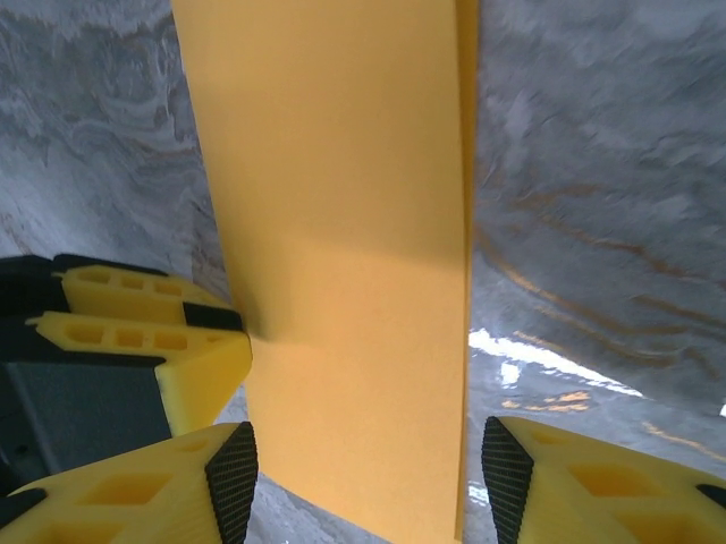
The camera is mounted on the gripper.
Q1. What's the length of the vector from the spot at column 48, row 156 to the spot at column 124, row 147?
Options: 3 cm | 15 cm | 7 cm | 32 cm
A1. 7 cm

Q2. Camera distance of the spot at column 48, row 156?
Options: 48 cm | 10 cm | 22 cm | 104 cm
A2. 22 cm

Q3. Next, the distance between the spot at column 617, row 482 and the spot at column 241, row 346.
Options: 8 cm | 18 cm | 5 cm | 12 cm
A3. 12 cm

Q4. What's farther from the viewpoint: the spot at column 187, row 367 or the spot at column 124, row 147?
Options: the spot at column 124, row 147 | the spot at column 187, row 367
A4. the spot at column 124, row 147

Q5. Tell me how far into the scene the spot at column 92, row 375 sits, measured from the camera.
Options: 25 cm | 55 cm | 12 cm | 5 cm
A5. 12 cm

